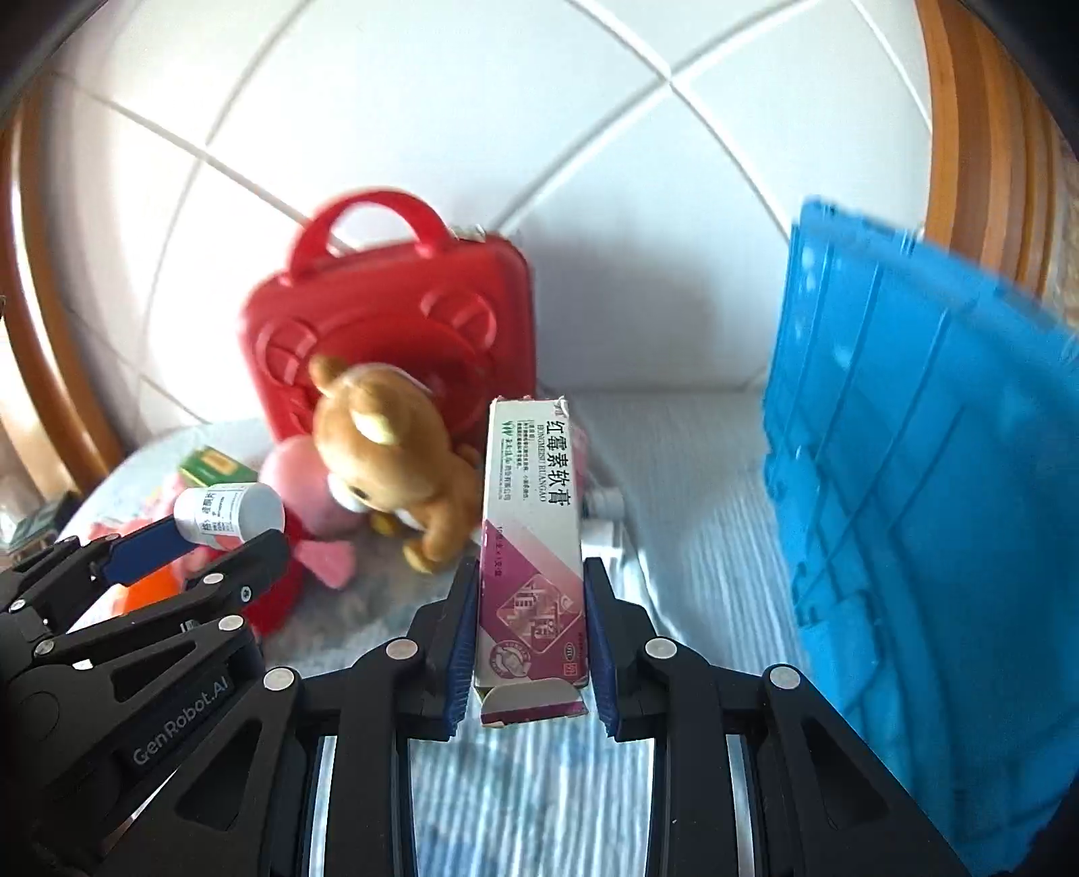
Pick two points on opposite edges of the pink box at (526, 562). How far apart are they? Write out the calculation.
Physical span ≈ 2.9 cm
Opposite edges: (480, 563), (581, 562)
Span in pixels = √((581 − 480)² + (563 − 562)²) = 101 px
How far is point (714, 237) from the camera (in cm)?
45.1
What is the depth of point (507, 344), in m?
0.401
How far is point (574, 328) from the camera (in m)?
0.539
